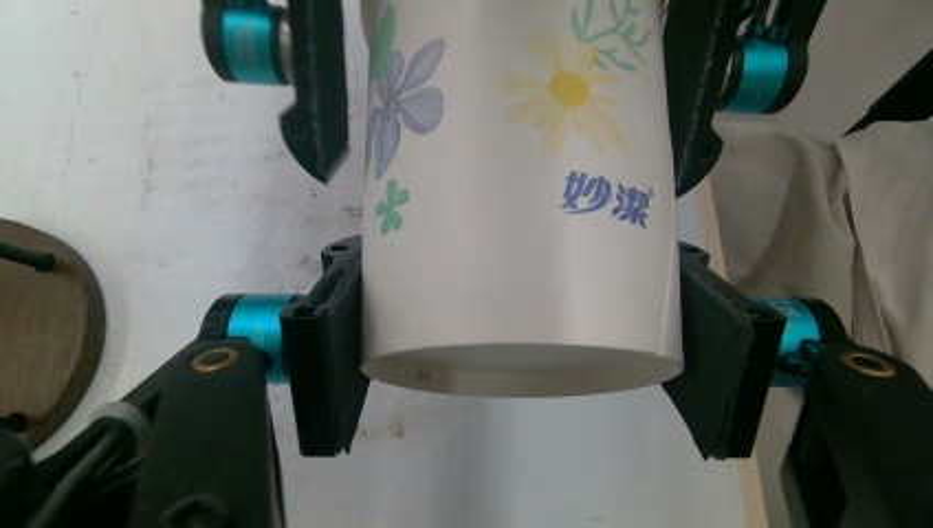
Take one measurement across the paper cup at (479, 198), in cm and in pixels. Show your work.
True size: about 4.5 cm
Opposite edges: (366, 198), (674, 198)
Size in the image = 674 - 366 = 308 px
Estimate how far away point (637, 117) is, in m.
0.066
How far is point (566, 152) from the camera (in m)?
0.061
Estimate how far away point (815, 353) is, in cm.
6.7
